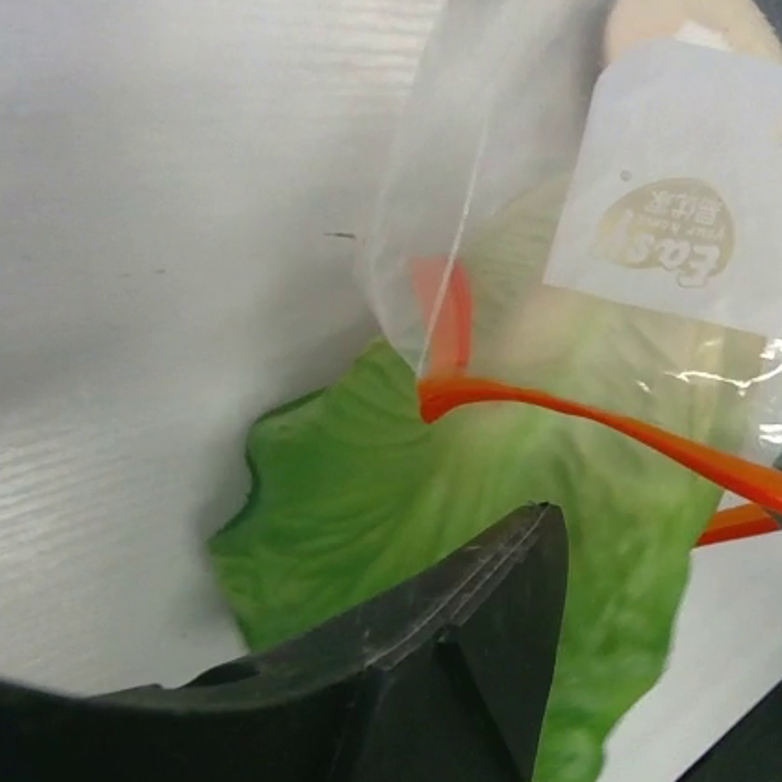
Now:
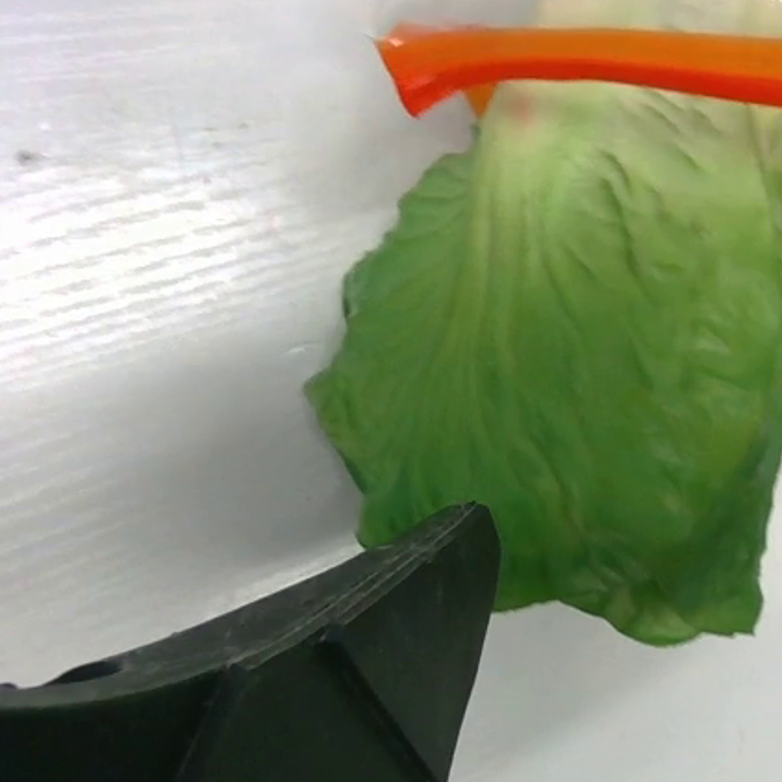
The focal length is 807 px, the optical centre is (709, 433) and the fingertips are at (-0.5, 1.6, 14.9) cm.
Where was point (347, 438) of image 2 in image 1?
[247, 606]
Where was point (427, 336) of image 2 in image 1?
[360, 548]
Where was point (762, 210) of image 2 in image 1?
[683, 506]
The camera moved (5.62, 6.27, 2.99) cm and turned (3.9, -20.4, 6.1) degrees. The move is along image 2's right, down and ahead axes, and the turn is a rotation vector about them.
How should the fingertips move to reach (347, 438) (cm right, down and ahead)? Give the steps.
Same point in image 1: (247, 606)
Lens distortion: small
Without the rotation = (247, 606) rotated by (-3.9, 20.4, -6.1) degrees = (591, 670)
Disparity in x = 591 - 347 = 244 px
Pixels from centre = 591 - 709 = -118 px
Depth = (focal length × move right - pixels from centre × move ahead) / disparity = (807 × 5.62 - (-118) × 2.99) / 244 = (4535.34 - (-352.82)) / 244 = 4888.16 / 244 = 20.0 cm
Right of the camera = (x - centre x) × depth / focal length = (347 - 709) × 20.0 / 807 = -9.0 cm
Down from the camera = (y - centre y) × depth / focal length = (438 - 433) × 20.0 / 807 = 0.1 cm
Offset = (right, down, depth) - fingertips = (-9.0, 0.1, 20.0) - (-0.5, 1.6, 14.9) = (-8.5, -1.5, 5.1) cm
If I closed now, would that point be between the fingertips? no
